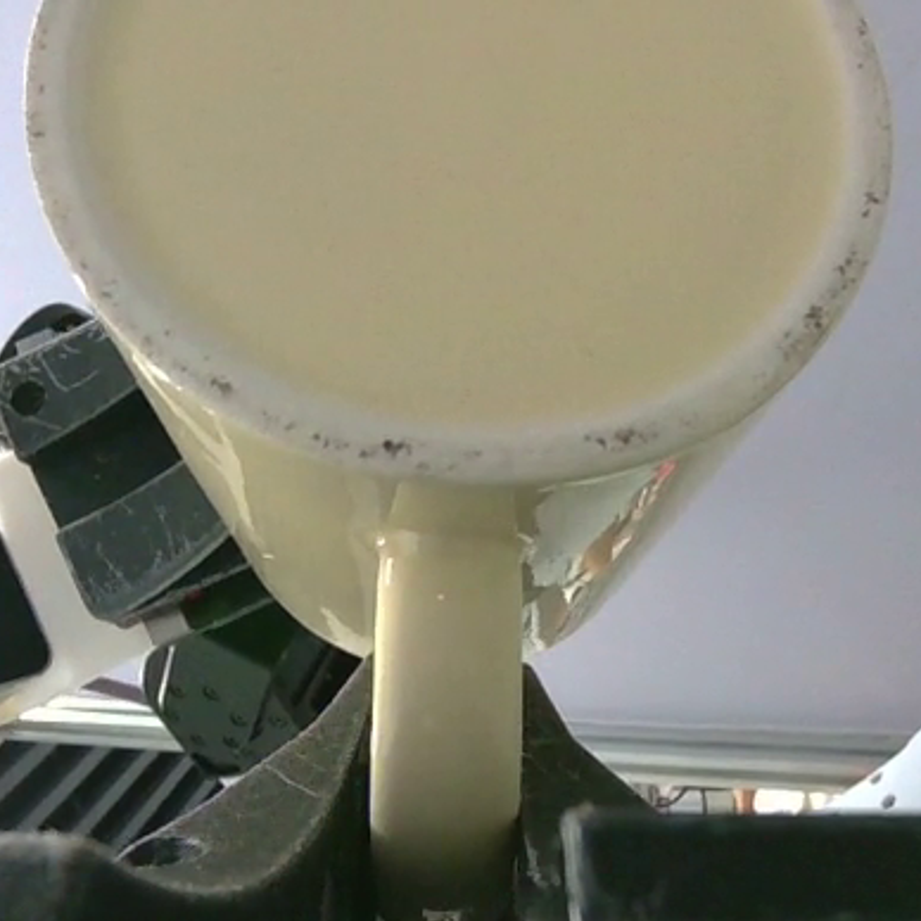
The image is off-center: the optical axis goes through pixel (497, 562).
where's the handle relative to the fingertips? xyz in cm, axes x right, y down, z forward (-0.2, 0.2, -5.3)
Could you work out the 3D offset from the gripper's fingertips to the pale yellow cup? Three numbers please, in cm, along the camera axes: x right, y down, z forward. (-0.2, -4.6, -5.4)
